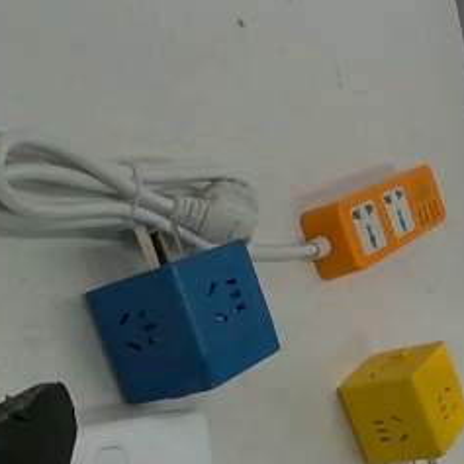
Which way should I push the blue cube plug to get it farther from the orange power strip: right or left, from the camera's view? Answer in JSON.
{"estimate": "left"}
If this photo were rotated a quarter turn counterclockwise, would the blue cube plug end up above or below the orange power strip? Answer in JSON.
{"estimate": "below"}
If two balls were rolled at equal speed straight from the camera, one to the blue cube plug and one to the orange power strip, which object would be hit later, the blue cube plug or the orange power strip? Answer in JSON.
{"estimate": "the orange power strip"}
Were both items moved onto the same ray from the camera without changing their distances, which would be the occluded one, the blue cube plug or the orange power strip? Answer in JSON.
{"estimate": "the orange power strip"}
